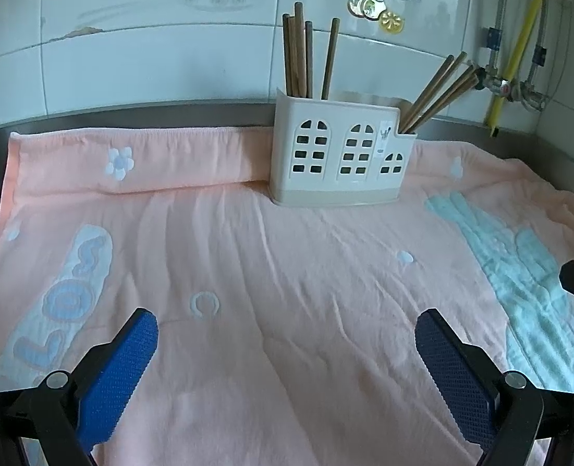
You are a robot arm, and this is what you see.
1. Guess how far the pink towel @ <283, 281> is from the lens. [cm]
30.8
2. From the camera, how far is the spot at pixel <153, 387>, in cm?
20.1
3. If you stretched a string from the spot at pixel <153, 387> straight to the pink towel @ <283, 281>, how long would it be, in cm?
15.7
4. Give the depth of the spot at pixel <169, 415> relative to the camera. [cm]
18.5
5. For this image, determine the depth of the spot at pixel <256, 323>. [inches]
10.4
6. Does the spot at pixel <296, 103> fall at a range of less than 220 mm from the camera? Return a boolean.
False
